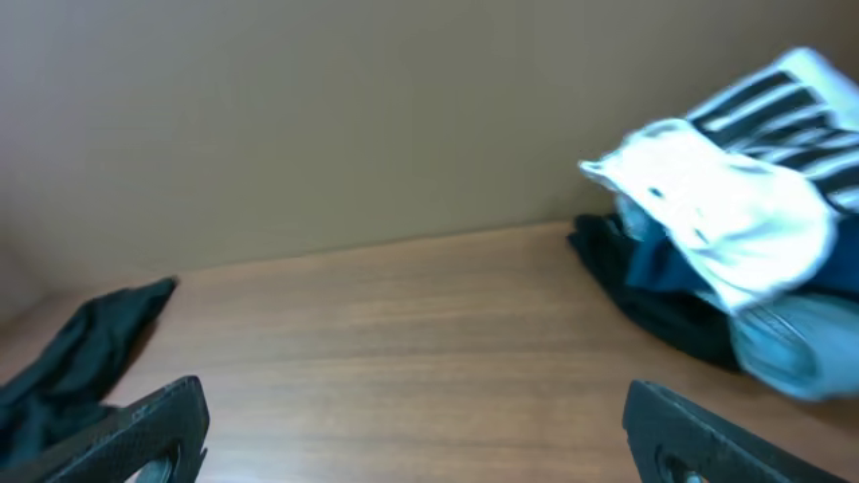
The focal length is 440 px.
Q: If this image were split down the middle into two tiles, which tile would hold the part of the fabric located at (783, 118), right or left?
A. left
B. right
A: B
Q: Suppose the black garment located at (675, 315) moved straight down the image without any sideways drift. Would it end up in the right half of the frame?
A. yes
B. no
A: A
